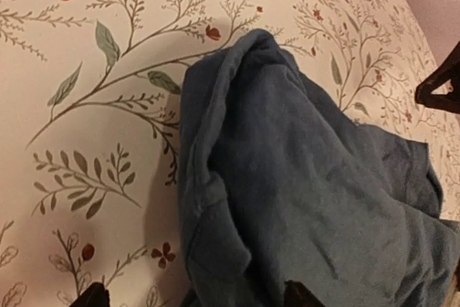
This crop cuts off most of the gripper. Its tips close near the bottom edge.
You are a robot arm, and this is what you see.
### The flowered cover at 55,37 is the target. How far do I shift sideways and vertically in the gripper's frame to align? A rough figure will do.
8 centimetres left, 7 centimetres up

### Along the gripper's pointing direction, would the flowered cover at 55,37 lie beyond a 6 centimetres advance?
Yes

